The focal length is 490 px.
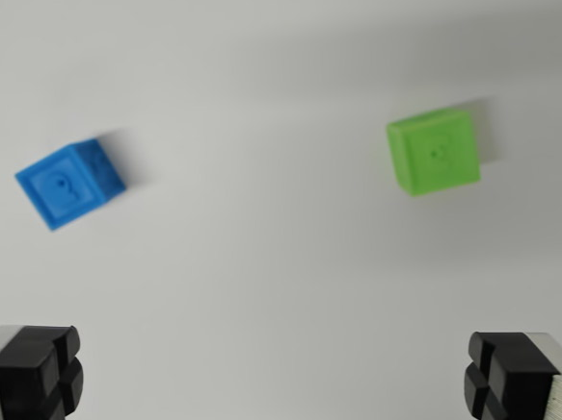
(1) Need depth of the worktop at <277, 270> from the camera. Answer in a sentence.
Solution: The worktop at <277, 270> has a depth from the camera of 18.1 in.
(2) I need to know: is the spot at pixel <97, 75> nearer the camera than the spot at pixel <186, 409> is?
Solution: Yes.
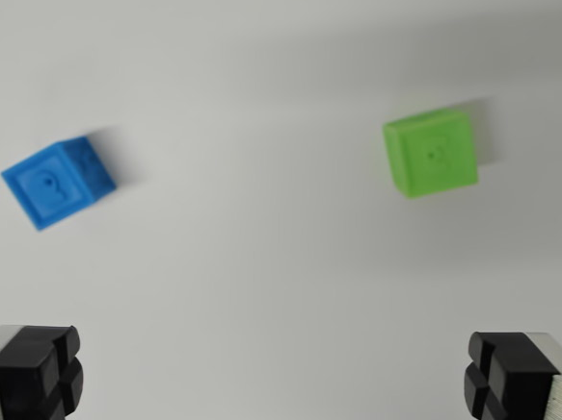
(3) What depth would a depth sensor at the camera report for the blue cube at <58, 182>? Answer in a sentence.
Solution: In this image, the depth of the blue cube at <58, 182> is roughly 15.1 in.
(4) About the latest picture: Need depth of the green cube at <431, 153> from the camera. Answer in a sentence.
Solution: In camera coordinates, the green cube at <431, 153> has a depth of 14.6 in.
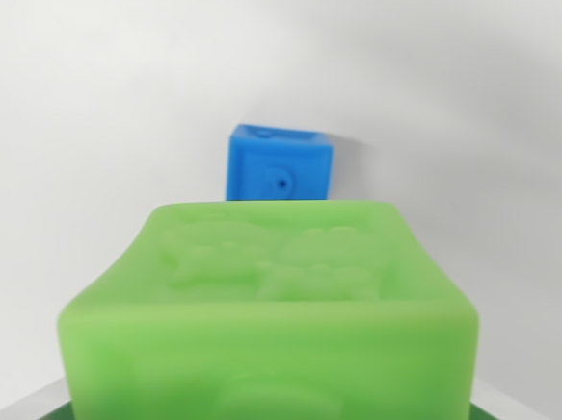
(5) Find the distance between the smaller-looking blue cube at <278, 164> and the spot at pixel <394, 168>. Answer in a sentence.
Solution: As the crow flies, the smaller-looking blue cube at <278, 164> to the spot at pixel <394, 168> is 3.5 in.
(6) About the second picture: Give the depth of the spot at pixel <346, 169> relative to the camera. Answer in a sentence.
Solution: The z-distance from the camera to the spot at pixel <346, 169> is 16.7 in.
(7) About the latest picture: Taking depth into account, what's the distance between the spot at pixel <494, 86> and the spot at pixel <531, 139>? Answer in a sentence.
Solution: distance from the spot at pixel <494, 86> to the spot at pixel <531, 139> is roughly 1.6 in
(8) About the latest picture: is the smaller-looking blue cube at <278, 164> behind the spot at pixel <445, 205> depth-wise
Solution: No.
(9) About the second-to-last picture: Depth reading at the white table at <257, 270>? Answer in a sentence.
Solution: The depth at the white table at <257, 270> is 17.7 in.
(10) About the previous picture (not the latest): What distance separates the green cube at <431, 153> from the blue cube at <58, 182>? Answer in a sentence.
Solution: distance from the green cube at <431, 153> to the blue cube at <58, 182> is roughly 11.3 in
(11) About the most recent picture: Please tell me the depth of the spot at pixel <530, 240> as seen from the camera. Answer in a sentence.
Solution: The spot at pixel <530, 240> has a depth from the camera of 12.5 in.
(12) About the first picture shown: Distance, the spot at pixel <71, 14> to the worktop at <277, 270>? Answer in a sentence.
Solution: Taking depth into account, the spot at pixel <71, 14> and the worktop at <277, 270> are 11.1 in apart.
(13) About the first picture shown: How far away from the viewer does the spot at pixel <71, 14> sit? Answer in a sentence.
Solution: The depth at the spot at pixel <71, 14> is 16.3 in.
